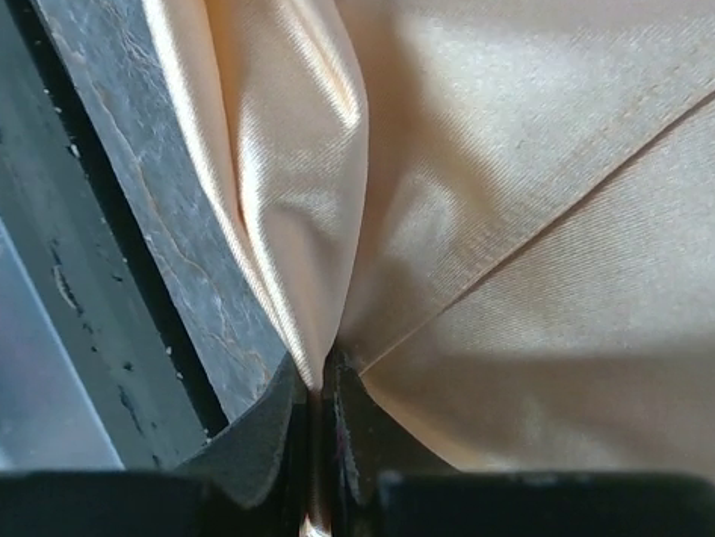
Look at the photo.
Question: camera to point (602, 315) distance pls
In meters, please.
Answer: 0.116m

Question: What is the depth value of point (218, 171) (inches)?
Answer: 4.7in

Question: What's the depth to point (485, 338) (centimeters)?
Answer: 13.6cm

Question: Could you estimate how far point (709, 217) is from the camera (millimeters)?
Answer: 98mm

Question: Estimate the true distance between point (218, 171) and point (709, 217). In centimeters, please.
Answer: 8.8cm

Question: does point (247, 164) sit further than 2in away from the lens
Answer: yes

